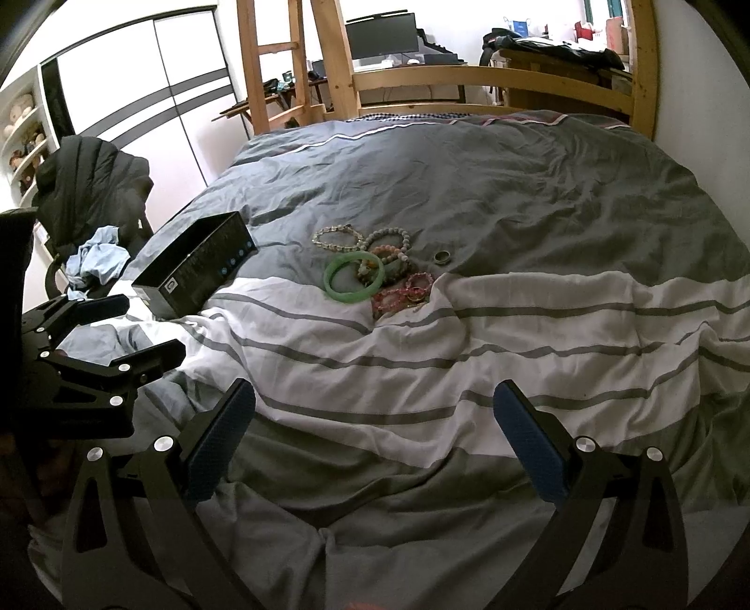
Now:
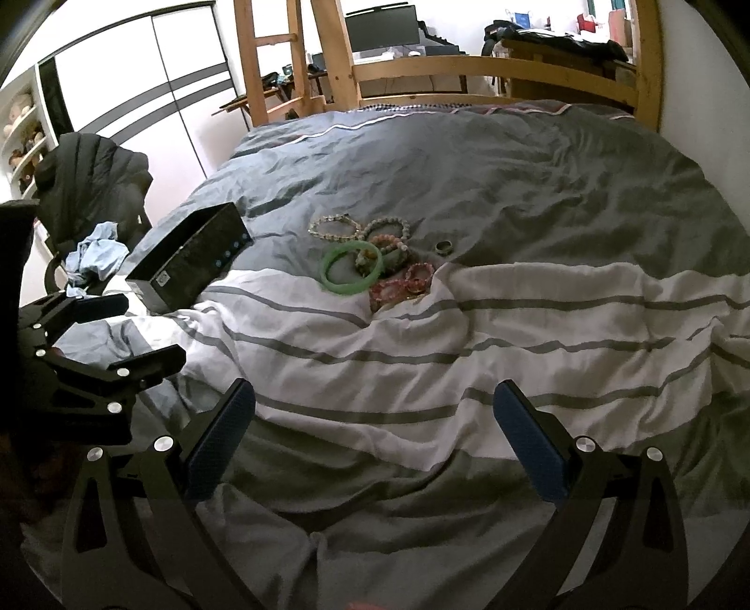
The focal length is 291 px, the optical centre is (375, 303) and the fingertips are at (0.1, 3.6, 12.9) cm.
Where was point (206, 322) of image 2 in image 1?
[214, 328]
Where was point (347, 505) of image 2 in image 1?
[351, 501]
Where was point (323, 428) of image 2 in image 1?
[328, 429]
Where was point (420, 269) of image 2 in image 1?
[419, 279]
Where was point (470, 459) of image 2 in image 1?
[467, 456]
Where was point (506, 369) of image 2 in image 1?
[500, 373]
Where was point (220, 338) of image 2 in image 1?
[229, 344]
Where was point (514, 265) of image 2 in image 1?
[509, 275]
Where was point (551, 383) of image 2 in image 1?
[544, 385]
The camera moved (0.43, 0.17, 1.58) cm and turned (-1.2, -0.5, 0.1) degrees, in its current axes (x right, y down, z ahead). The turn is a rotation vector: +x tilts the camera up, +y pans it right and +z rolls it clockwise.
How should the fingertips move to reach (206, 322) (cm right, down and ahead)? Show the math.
Match in image 1: (214, 328)
Lens distortion: too large to triangulate
Depth ≈ 27.3 cm
Right of the camera ≈ -18.1 cm
Down from the camera ≈ 2.0 cm
From the fingertips = (right, down, depth) − fingertips = (-18.1, 2.0, 27.3) − (0.1, 3.6, 12.9) = (-18.2, -1.6, 14.4) cm
Between the fingers? no
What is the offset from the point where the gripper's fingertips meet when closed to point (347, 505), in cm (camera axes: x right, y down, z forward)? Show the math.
Match in image 1: (351, 501)
Lens distortion: too large to triangulate
Depth ≈ 17.4 cm
Right of the camera ≈ -2.1 cm
Down from the camera ≈ 14.7 cm
From the fingertips = (right, down, depth) − fingertips = (-2.1, 14.7, 17.4) − (0.1, 3.6, 12.9) = (-2.2, 11.1, 4.5) cm
Between the fingers? no
